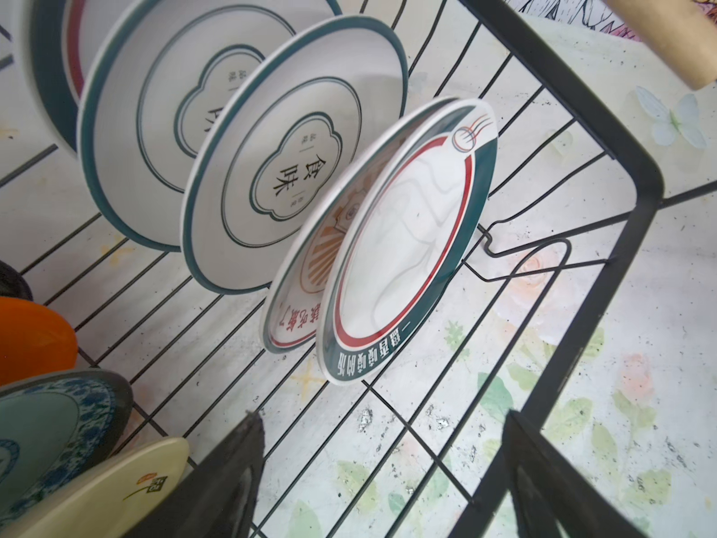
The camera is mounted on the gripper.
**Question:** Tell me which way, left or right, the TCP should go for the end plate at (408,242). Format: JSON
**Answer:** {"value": "right"}

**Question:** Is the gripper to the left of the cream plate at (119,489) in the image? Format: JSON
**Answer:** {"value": false}

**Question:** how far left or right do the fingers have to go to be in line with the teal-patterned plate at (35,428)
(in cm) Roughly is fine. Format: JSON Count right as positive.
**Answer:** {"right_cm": -20}

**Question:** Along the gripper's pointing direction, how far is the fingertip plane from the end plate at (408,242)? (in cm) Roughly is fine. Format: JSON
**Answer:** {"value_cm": 12}

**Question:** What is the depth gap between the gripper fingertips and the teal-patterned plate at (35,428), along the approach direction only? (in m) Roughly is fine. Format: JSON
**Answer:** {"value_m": 0.05}

